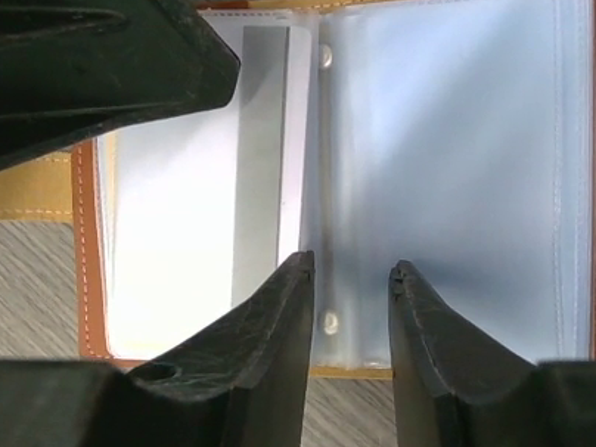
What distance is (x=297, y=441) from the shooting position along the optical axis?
0.379ft

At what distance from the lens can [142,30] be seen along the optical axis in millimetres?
113

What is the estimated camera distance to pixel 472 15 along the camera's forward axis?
132 mm

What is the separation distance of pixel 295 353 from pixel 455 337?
31 millimetres

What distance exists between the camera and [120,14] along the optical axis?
10.9cm

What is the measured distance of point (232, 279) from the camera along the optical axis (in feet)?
0.528

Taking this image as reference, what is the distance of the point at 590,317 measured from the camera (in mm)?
134

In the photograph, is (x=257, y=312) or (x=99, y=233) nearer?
(x=257, y=312)

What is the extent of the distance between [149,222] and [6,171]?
2.08 inches

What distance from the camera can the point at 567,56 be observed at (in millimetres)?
125

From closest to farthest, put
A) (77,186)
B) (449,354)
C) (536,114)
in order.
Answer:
(449,354)
(536,114)
(77,186)

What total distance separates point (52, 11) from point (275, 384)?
0.241 feet

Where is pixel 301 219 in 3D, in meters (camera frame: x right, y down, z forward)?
(0.001, -0.001, 0.152)

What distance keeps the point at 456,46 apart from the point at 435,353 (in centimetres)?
8.2

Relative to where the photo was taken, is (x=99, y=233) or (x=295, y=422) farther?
(x=99, y=233)

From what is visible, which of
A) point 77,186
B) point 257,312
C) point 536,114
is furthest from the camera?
point 77,186

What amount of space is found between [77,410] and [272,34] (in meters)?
0.129

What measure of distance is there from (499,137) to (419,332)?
63mm

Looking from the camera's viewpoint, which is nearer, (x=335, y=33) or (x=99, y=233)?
(x=335, y=33)

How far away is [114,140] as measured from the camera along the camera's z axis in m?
0.169

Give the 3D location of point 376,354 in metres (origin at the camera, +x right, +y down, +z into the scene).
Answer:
(0.021, 0.035, 0.154)

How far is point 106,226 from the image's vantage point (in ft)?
0.572

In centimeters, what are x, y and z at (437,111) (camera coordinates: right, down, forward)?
(3.4, -2.8, 13.9)
